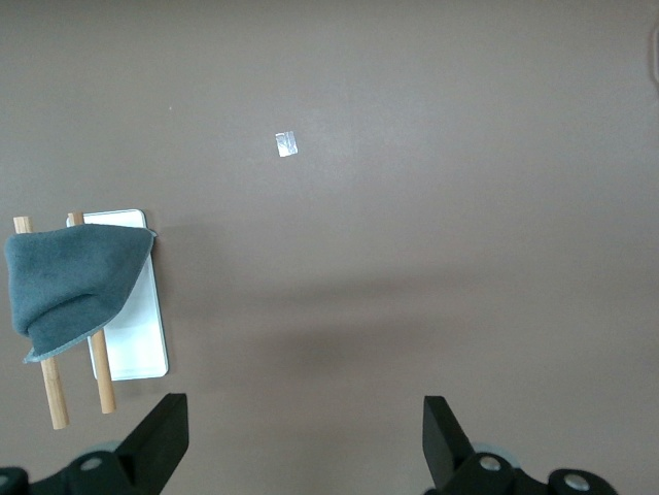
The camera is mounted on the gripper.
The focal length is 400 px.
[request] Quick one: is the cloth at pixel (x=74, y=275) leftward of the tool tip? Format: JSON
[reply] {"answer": true}
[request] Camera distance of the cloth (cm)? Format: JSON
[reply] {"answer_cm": 43.1}
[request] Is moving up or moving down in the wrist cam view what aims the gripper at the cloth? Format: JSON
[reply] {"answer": "up"}
